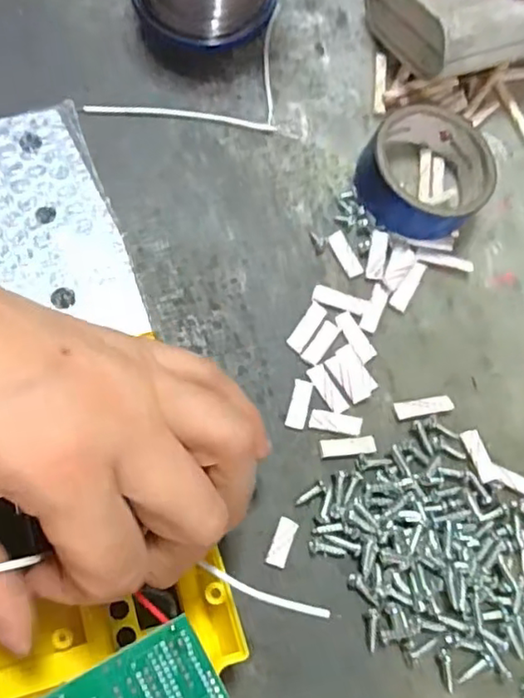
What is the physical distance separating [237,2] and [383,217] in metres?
0.112

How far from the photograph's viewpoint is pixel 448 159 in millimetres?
288

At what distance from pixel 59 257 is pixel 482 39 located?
18.5 cm

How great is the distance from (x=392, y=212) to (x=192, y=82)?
0.106m

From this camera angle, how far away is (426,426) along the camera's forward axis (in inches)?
9.76

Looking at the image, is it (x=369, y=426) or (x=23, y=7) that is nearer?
(x=369, y=426)

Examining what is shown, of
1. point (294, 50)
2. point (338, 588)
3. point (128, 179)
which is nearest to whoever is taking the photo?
point (338, 588)

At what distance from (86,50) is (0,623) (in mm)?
241

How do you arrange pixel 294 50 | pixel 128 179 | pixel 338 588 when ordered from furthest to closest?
pixel 294 50
pixel 128 179
pixel 338 588

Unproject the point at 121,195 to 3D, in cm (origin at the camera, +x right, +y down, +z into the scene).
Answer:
(-6.1, -6.4, 25.9)

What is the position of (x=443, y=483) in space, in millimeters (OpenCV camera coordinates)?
(68, 53, 241)

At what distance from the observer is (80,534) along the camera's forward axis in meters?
0.142

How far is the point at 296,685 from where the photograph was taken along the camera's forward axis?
0.697 ft

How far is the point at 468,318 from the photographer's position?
26.9cm

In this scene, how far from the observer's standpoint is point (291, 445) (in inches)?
9.37

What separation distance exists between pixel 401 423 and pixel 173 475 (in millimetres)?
115

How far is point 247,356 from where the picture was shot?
247mm

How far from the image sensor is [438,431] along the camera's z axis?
0.248 m

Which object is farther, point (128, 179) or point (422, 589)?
point (128, 179)

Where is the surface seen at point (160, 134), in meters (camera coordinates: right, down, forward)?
(-0.046, -0.092, 0.270)

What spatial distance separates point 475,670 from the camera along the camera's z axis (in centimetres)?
22.1

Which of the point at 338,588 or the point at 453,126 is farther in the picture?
the point at 453,126

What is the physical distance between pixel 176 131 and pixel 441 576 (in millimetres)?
210
